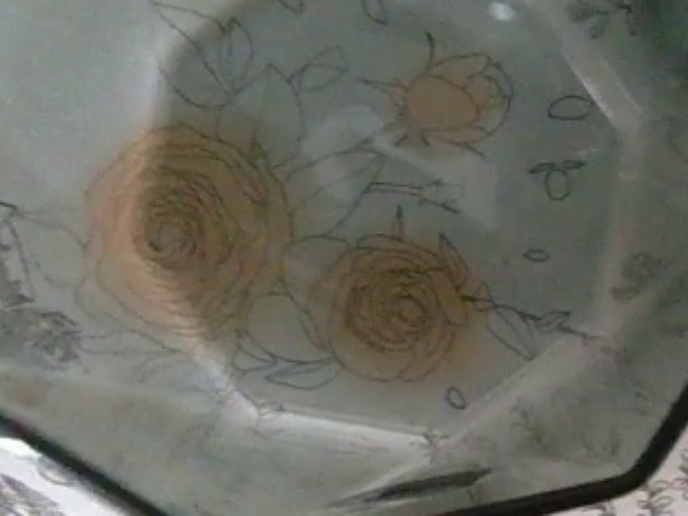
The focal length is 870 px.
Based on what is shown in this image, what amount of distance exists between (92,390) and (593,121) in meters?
0.105

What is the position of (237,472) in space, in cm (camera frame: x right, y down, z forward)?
(-2.0, 4.0, 16.1)

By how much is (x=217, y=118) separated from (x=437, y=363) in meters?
0.060

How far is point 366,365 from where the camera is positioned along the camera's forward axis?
160 mm

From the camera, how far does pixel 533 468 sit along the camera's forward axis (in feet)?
0.511

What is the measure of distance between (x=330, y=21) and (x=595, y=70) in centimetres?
4.9

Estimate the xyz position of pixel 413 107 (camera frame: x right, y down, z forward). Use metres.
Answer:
(0.013, -0.027, 0.162)

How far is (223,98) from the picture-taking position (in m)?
0.166

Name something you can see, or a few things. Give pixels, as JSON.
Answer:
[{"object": "grey glass dripper", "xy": [328, 165]}]

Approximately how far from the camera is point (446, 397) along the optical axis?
158mm

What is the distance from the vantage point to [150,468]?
16.3cm

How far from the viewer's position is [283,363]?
0.161 meters

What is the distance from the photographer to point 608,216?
15.8 centimetres

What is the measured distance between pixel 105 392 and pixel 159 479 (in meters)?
0.019

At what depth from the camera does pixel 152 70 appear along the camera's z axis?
0.549 ft
